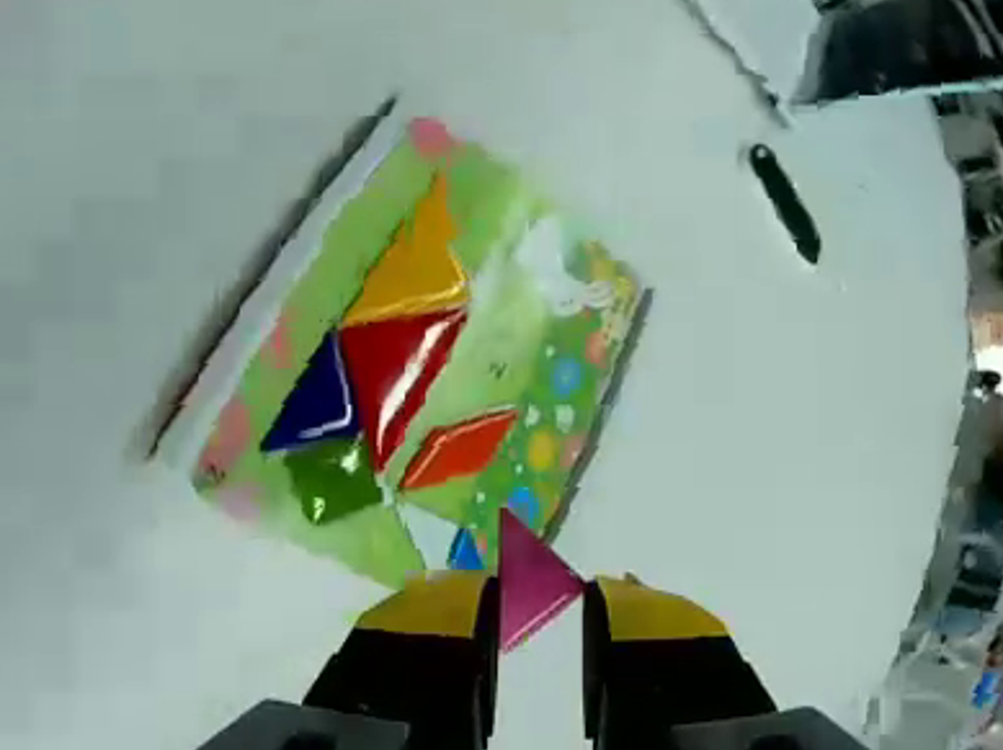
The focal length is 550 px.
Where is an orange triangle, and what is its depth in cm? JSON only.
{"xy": [416, 277], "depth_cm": 23.4}
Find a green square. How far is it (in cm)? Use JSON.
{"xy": [331, 475], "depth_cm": 19.9}
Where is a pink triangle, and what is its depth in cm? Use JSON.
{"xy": [542, 586], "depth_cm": 11.3}
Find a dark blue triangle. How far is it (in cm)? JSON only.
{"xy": [318, 411], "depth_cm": 20.0}
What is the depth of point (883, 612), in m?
0.558
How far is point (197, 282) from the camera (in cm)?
19.9
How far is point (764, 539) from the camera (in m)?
0.393
